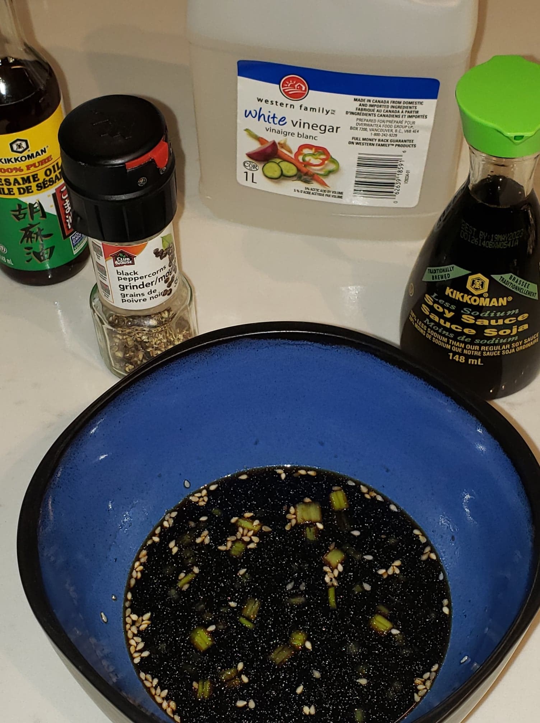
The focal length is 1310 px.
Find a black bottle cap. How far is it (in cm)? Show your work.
Location: (119, 168)
Edge pixels: (106, 95), (130, 240)
Size in the image = √((130 - 106)² + (240 - 95)²) = 147 px
Real size ≈ 6.0 cm
Depth = focal length × real size / size in the image = 1310 × 6.0 / 147 = 53.5 cm
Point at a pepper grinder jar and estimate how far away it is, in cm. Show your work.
Location: (128, 228)
Edge pixels: (108, 95), (148, 360)
Size in the image = √((148 - 108)² + (360 - 95)²) = 268 px
Real size ≈ 11.3 cm
Depth = focal length × real size / size in the image = 1310 × 11.3 / 268 = 55.2 cm
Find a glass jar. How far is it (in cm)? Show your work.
Location: (143, 329)
Edge pixels: (99, 344), (194, 311)
Size in the image = √((194 - 99)² + (344 - 311)²) = 101 px
Real size ≈ 4.7 cm
Depth = focal length × real size / size in the image = 1310 × 4.7 / 101 = 61.0 cm
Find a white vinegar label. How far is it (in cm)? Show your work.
Location: (334, 133)
Edge pixels: (238, 121), (428, 145)
Size in the image = √((428 - 238)² + (145 - 121)²) = 192 px
Real size ≈ 9.0 cm
Depth = focal length × real size / size in the image = 1310 × 9.0 / 192 = 61.4 cm
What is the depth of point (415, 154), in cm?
62.0
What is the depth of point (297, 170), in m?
0.64
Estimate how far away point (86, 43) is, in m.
0.77
